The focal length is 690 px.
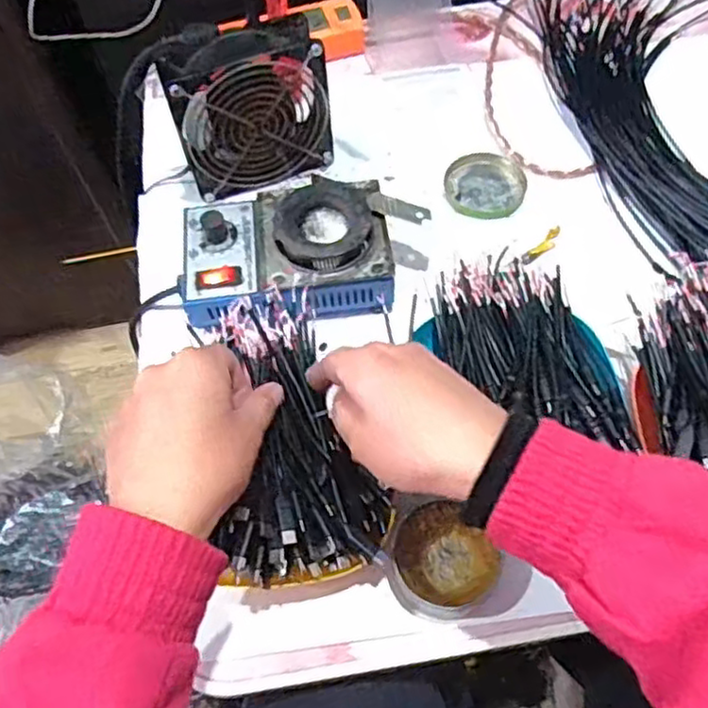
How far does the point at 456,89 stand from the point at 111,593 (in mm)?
519

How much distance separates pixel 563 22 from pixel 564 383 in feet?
1.377

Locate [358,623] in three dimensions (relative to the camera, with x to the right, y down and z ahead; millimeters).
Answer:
(2, 158, 406)

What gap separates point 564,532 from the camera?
0.283 metres

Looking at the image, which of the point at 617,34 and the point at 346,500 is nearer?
the point at 346,500

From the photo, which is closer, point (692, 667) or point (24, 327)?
point (692, 667)

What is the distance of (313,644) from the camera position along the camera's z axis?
0.399 metres

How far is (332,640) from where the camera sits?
15.74 inches

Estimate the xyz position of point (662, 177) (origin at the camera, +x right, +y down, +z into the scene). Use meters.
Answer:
(0.245, -0.140, 0.551)

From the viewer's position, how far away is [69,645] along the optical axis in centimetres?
26.8

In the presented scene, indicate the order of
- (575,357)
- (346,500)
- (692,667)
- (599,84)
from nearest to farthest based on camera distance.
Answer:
(692,667) < (346,500) < (575,357) < (599,84)

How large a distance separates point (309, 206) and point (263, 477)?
0.206 m

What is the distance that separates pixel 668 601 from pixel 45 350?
3.355ft

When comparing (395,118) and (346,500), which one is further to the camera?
(395,118)

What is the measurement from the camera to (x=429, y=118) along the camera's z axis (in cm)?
61.4

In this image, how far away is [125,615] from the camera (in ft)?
0.905

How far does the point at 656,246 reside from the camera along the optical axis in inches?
20.78

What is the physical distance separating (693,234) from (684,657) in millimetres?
355

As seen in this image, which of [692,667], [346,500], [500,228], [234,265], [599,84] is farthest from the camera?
[599,84]

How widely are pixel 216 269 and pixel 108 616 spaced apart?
0.271 meters

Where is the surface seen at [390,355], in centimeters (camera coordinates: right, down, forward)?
(1.8, 0.1, 34.3)

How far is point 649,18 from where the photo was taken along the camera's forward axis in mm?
662

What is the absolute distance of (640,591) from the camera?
266 millimetres
